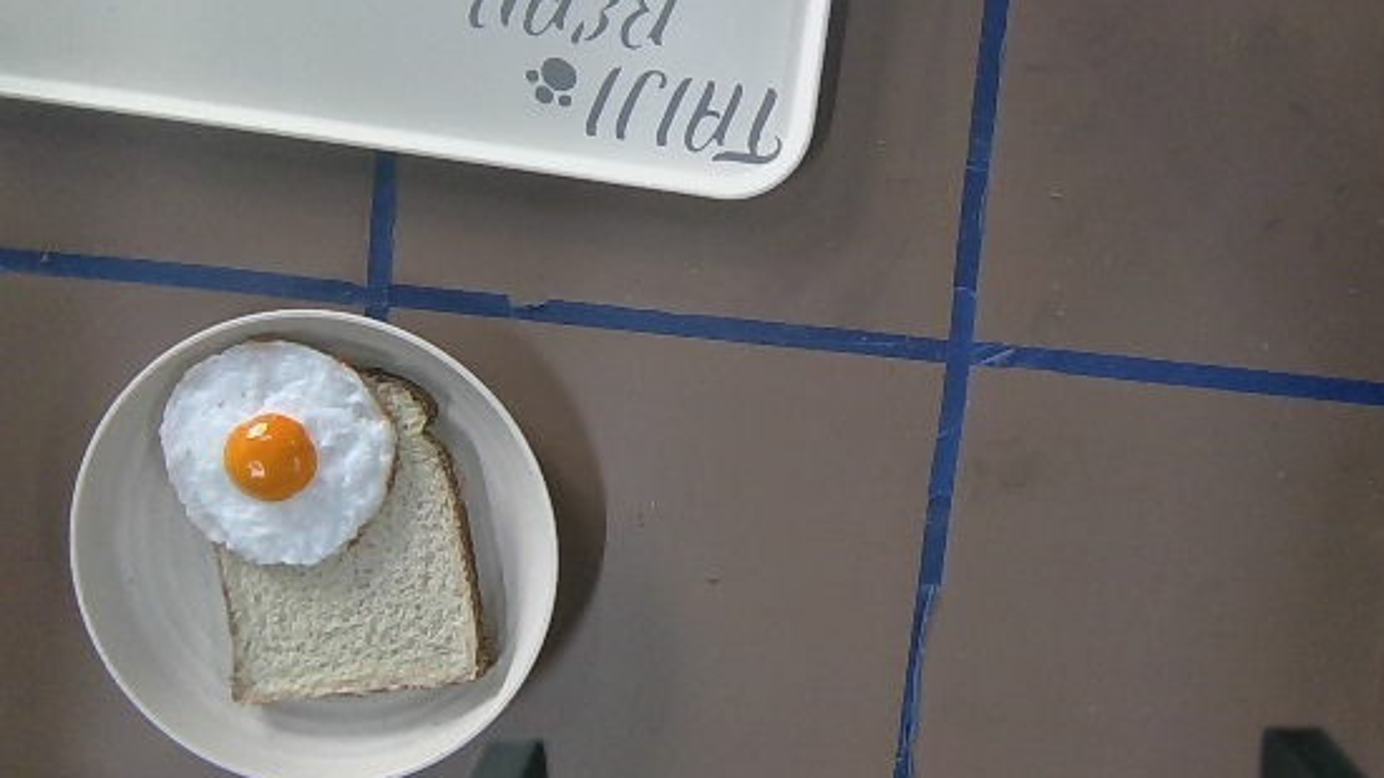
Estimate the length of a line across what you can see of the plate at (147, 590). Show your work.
Actual size ≈ 19.6 cm
Opposite edges: (71, 548), (554, 548)
Apparent size = 554 - 71 = 483 px
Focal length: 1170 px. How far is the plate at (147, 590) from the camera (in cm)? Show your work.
Depth = focal length · actual size / apparent size = 1170 · 19.6 / 483 = 47.5 cm
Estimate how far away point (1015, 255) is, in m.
0.488
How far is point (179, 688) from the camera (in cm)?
48.8
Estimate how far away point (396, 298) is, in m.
0.488
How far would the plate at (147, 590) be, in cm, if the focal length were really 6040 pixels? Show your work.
Depth = focal length · actual size / apparent size = 6040 · 19.6 / 483 = 245.1 cm
